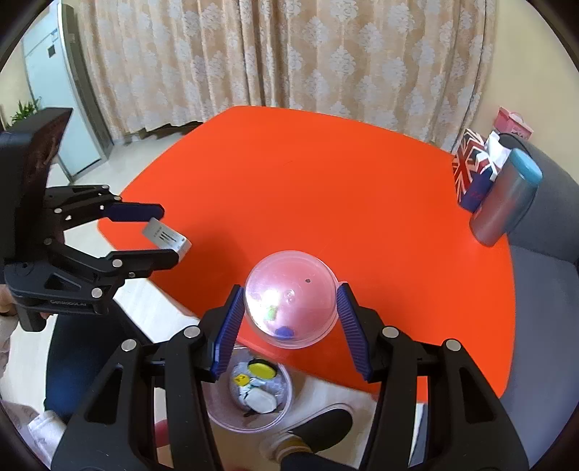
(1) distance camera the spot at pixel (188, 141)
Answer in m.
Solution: About 0.464 m.
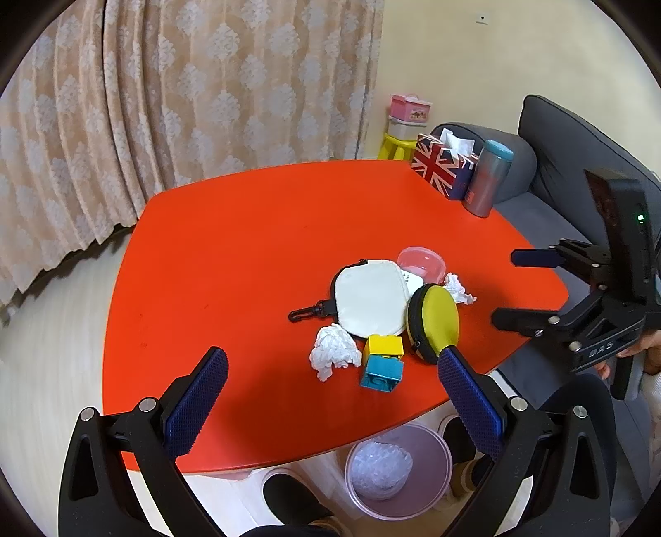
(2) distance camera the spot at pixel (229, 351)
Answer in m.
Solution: About 0.233 m.
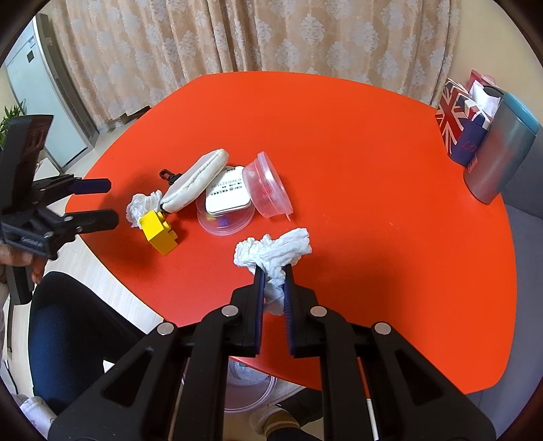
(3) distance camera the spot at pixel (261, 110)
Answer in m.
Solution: About 0.313 m.
